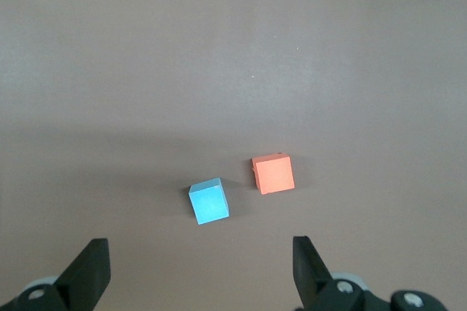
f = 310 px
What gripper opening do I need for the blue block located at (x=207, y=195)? 60 millimetres
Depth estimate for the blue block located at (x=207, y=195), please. 562 millimetres
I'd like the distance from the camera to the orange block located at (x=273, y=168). 557 millimetres
